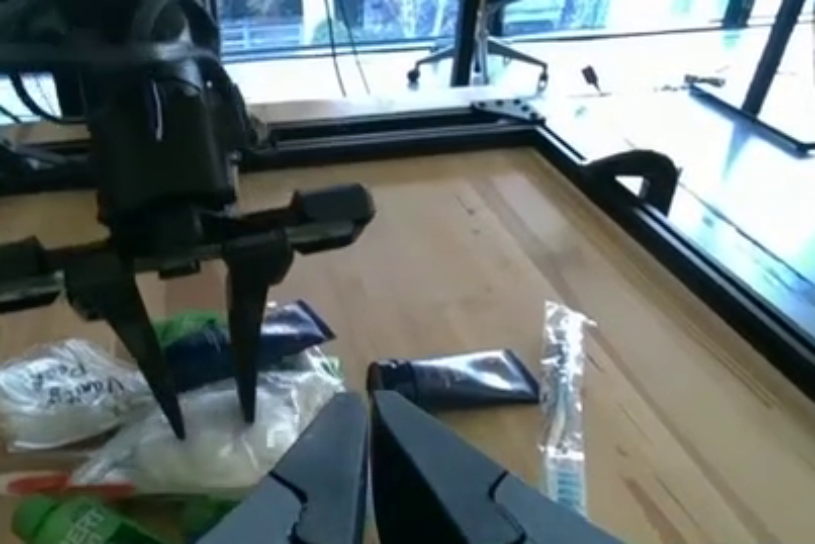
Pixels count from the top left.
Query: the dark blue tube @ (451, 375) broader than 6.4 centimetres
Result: no
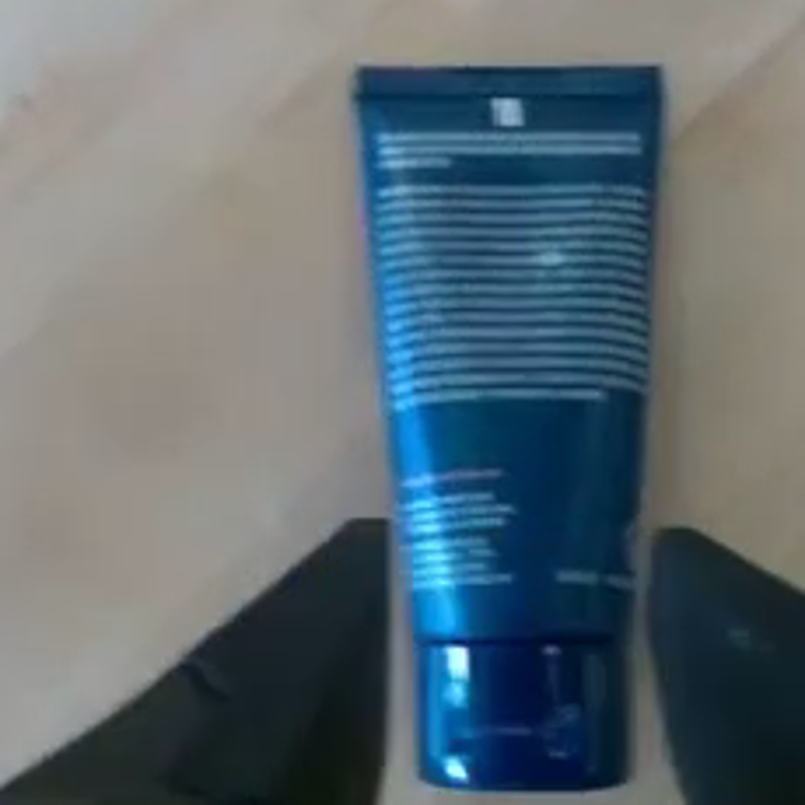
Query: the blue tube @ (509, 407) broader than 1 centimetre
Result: yes
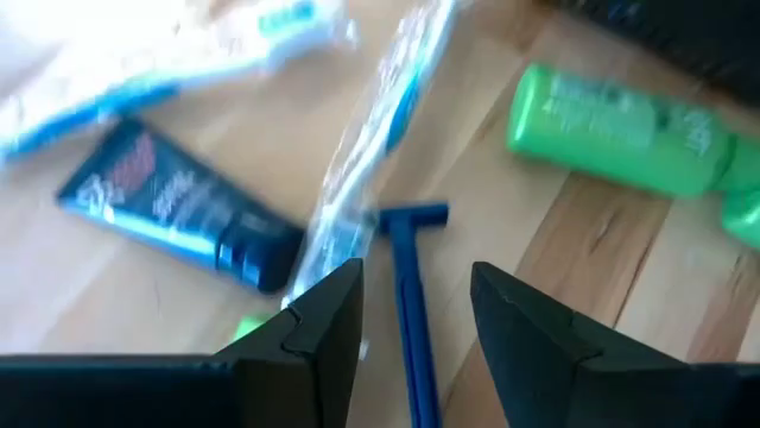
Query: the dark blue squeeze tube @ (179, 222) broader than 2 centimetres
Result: yes
